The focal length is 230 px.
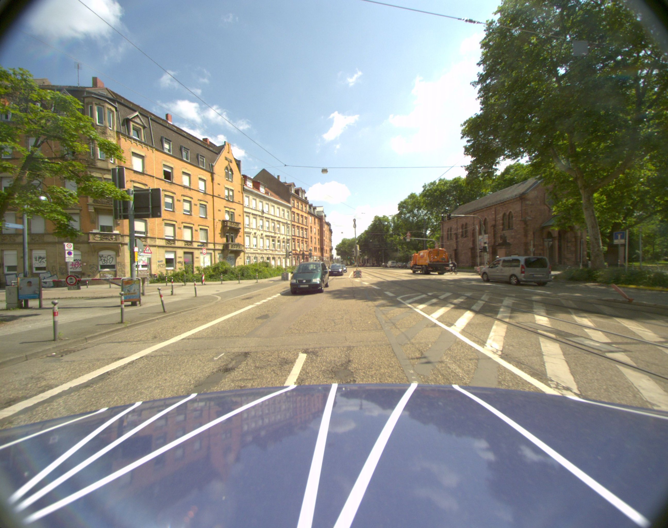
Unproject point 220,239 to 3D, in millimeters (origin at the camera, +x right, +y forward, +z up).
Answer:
(-16839, 34545, 3994)

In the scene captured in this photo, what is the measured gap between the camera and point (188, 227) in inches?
1184

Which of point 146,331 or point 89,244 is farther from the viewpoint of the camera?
point 89,244

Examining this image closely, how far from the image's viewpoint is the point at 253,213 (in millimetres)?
41520

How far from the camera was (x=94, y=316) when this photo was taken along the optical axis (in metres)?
8.32

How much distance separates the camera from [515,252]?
1244 inches

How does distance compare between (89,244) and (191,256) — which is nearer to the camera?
(89,244)

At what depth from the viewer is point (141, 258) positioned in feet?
82.3

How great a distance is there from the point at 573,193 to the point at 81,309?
31402 mm

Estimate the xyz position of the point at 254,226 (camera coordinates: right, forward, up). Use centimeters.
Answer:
(-1442, 4168, 714)

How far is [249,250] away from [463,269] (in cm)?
3651

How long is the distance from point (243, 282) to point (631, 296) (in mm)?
25576

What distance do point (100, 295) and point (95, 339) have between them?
1359 cm

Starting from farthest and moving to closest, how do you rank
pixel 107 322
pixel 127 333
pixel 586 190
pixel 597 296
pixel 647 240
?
1. pixel 647 240
2. pixel 586 190
3. pixel 597 296
4. pixel 107 322
5. pixel 127 333

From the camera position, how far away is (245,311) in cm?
913

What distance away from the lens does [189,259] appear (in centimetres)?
3014

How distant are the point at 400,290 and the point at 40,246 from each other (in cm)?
3217

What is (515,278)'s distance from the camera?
13840mm

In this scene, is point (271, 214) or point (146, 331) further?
point (271, 214)

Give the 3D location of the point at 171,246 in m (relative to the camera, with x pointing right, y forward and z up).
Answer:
(-19.45, 27.86, 2.40)

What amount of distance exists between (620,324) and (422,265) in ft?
75.7

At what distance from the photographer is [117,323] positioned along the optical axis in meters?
7.32

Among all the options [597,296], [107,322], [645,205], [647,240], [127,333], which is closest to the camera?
[127,333]
